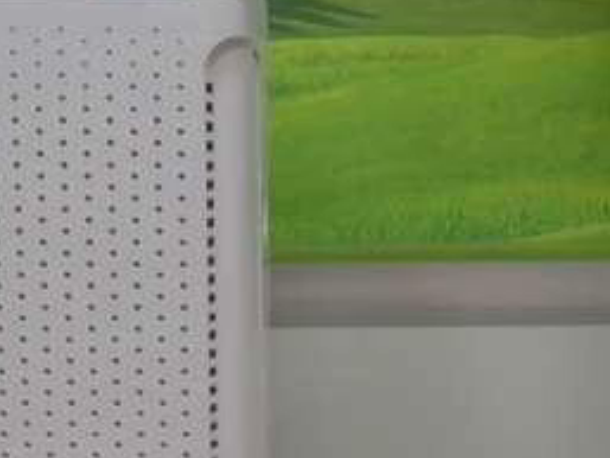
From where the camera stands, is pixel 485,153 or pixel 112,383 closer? pixel 112,383
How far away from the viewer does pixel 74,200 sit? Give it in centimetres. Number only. 69.1
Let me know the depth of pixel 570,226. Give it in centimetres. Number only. 120.1
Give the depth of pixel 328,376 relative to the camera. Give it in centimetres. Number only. 122.6
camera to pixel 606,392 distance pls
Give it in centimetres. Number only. 121.2
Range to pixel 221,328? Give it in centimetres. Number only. 70.2
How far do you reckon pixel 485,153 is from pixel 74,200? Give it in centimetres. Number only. 65.1
